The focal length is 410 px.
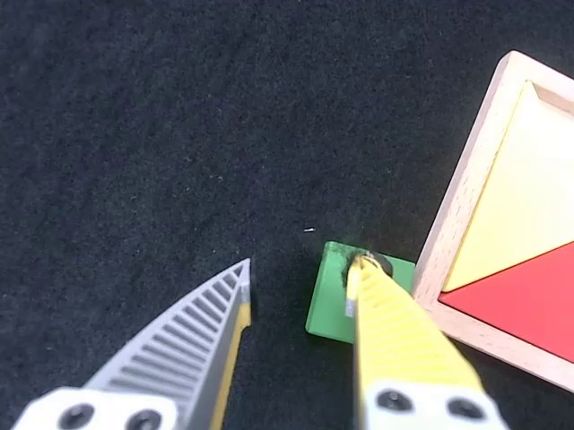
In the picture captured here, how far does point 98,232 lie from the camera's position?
0.155 m

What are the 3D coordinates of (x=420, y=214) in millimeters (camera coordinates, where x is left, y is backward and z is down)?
(-59, -168, 2)

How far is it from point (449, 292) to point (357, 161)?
0.209 feet

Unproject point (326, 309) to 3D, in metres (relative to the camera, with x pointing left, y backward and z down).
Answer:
(-0.018, -0.150, 0.037)

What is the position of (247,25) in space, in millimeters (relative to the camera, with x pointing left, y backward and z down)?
(13, -171, -77)

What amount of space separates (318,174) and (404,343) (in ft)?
0.279

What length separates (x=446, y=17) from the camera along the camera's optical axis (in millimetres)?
181

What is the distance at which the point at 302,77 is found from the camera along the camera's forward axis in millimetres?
171

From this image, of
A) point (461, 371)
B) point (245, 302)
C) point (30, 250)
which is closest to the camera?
point (461, 371)

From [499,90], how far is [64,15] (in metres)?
0.182

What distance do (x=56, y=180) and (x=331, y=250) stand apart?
4.24 inches

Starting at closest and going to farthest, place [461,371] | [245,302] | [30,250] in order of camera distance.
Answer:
1. [461,371]
2. [245,302]
3. [30,250]

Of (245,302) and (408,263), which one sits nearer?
(245,302)

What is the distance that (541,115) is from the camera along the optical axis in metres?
0.175

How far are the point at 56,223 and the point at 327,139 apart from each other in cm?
11.0

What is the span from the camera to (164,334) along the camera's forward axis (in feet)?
0.321

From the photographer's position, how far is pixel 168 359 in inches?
3.53

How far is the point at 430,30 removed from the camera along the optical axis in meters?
0.179

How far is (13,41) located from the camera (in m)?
0.161

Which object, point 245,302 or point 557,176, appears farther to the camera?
point 557,176

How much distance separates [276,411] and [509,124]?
151mm

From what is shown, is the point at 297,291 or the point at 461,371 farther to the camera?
the point at 297,291

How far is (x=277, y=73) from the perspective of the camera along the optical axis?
17.0 cm
